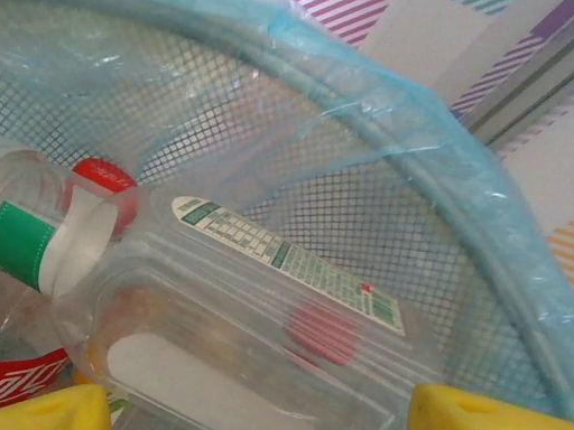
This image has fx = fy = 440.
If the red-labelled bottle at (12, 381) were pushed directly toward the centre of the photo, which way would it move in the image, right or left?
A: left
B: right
B

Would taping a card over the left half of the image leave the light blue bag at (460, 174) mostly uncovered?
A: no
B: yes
B

